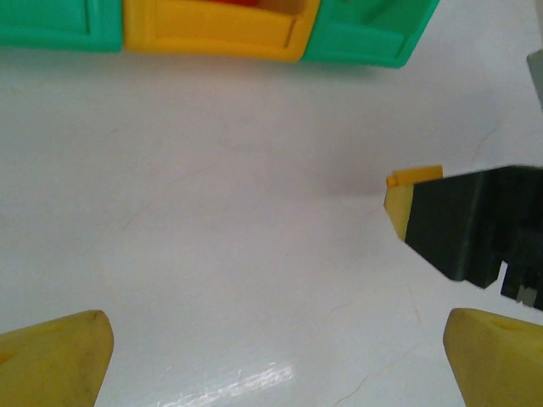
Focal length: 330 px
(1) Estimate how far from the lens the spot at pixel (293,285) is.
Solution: About 24.4 cm.
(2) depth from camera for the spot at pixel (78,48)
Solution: About 16.4 cm.
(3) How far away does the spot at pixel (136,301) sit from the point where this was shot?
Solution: About 18.8 cm.
